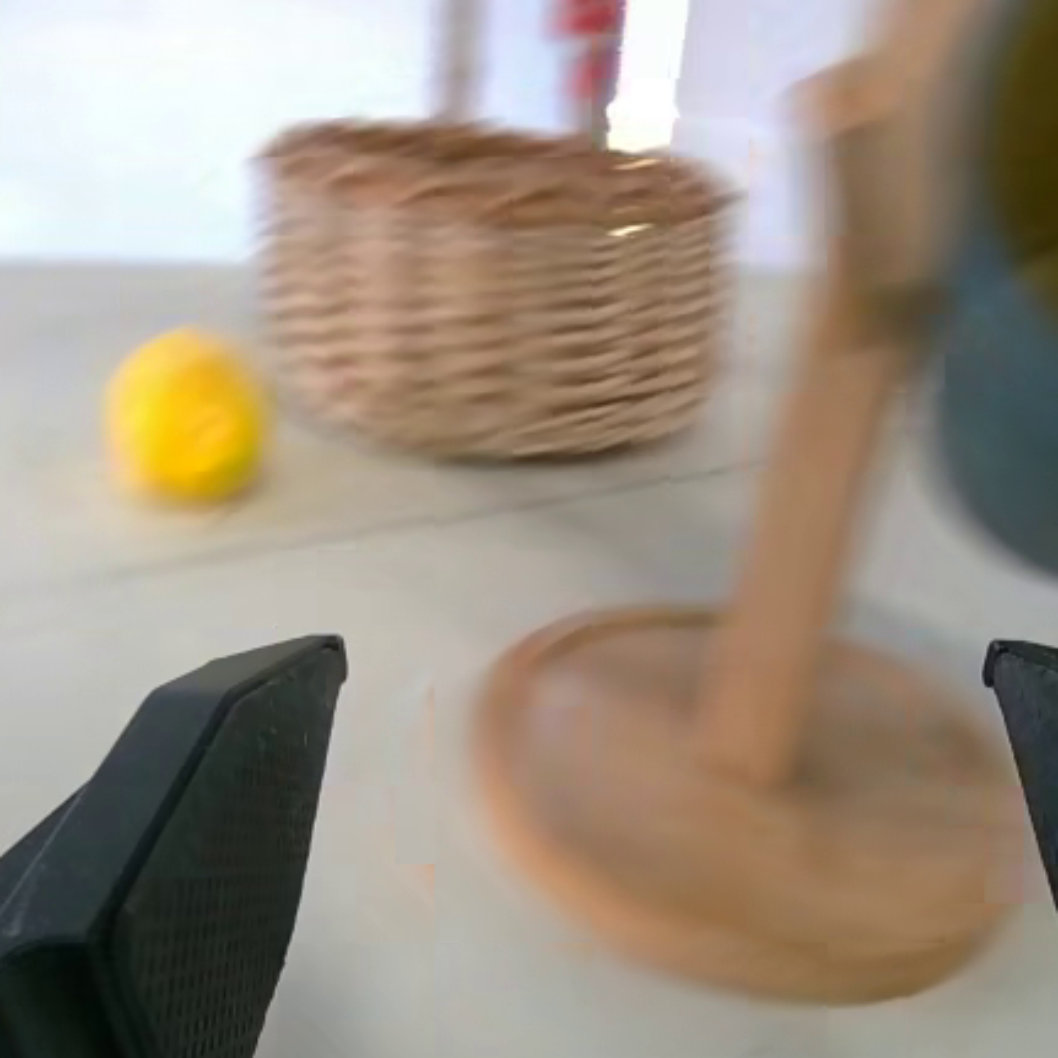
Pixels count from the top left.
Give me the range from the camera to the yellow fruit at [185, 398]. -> I'd estimate 311 mm.
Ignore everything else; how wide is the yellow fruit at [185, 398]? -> I'd estimate 51 mm.
